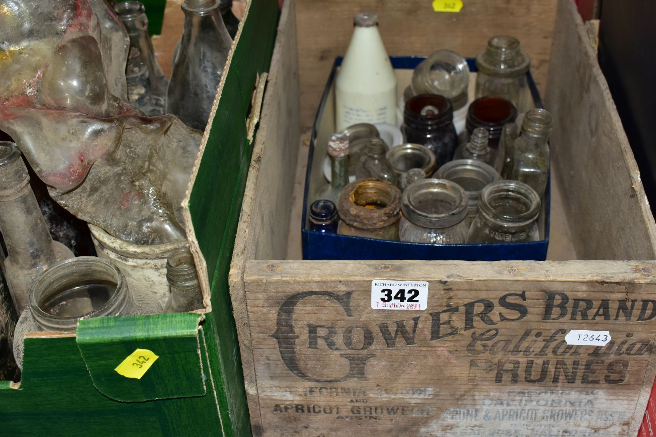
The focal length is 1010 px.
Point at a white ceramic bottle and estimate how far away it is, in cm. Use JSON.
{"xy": [365, 78], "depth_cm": 124.1}
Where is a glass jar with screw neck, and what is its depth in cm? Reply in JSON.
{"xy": [78, 298], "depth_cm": 89.9}
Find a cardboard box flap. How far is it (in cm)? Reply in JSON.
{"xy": [144, 356], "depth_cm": 82.5}
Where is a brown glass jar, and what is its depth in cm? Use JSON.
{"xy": [431, 125], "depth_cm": 113.9}
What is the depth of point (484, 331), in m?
0.875
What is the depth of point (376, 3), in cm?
130.0
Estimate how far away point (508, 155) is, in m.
1.117
